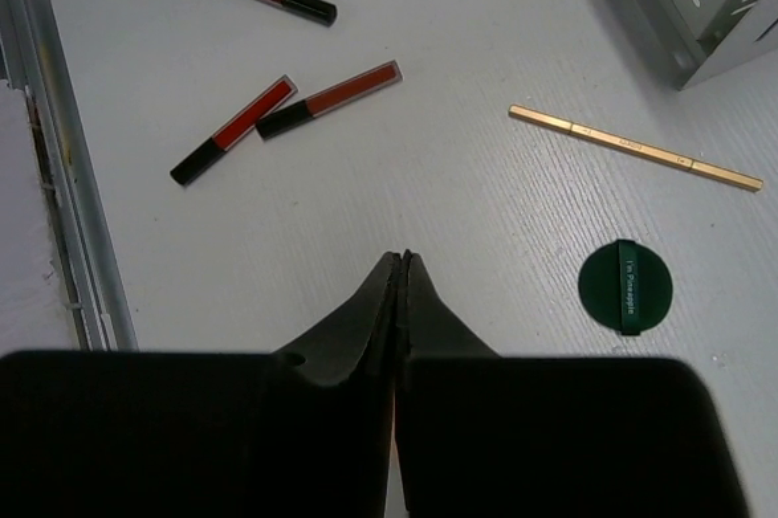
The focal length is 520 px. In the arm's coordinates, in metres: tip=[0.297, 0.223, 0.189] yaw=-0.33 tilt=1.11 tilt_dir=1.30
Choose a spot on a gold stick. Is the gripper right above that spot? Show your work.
Gold stick: at (655, 154)
Where the gripper would land: (452, 297)
Offset right in the image ≈ 0.125 m
Offset up in the image ≈ 0.084 m
Image right, in the arm's axes = (cos(yaw), sin(yaw)) = (cos(-0.33), sin(-0.33)) = (0.946, -0.324)
Image up, in the arm's axes = (-sin(yaw), cos(yaw)) = (0.324, 0.946)
Move = offset right · image right + offset up · image up = 0.125 · (0.946, -0.324) + 0.084 · (0.324, 0.946) = (0.145, 0.039) m
New position = tip + move = (0.297, 0.223) + (0.145, 0.039) = (0.442, 0.262) m
Distance to move = √(0.145² + 0.039²) = 0.150 m
Lined up (within 0.02 m)? 0.150 ≥ 0.02, so no
